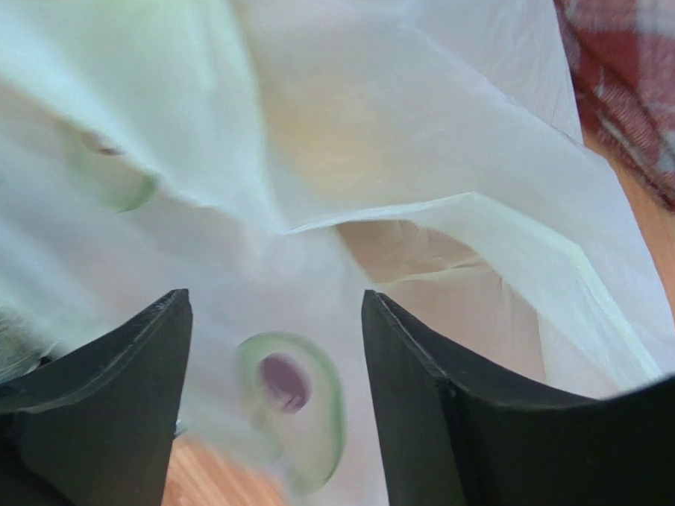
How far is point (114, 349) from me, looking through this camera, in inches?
3.6
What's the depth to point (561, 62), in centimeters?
27.3
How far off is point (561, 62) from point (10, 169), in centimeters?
30.3
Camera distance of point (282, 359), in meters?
0.303
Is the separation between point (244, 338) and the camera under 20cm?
No.
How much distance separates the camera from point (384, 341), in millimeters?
118
